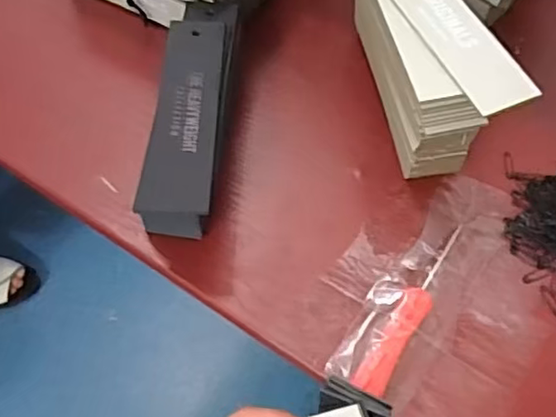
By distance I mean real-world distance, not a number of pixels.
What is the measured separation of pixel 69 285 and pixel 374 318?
964 millimetres

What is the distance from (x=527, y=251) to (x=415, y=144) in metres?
0.086

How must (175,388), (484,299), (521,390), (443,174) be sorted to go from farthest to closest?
1. (175,388)
2. (443,174)
3. (484,299)
4. (521,390)

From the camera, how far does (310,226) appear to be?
34.7 centimetres

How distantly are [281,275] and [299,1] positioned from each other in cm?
20.7

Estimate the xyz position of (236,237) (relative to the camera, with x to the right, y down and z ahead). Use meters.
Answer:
(-0.023, 0.016, 0.344)

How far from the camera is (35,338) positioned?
1.137 metres

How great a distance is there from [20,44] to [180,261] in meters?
0.204

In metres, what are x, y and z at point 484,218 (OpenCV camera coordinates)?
(0.116, 0.006, 0.342)

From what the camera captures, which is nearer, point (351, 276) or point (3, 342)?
point (351, 276)

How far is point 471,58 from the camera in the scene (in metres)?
0.293

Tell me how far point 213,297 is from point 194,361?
848mm

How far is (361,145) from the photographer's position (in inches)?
14.62

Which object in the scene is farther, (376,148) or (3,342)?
(3,342)

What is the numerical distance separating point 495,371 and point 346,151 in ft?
0.494

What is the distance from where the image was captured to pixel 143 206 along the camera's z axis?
0.300 metres

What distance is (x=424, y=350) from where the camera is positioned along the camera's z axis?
302 mm

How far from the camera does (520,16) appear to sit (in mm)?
435

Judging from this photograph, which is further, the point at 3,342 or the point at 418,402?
the point at 3,342

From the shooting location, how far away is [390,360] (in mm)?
299

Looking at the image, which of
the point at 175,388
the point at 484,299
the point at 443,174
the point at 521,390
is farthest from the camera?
the point at 175,388

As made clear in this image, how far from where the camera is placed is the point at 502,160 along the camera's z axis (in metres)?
0.366

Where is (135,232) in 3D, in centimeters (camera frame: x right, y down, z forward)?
(-7.8, 1.3, 33.8)
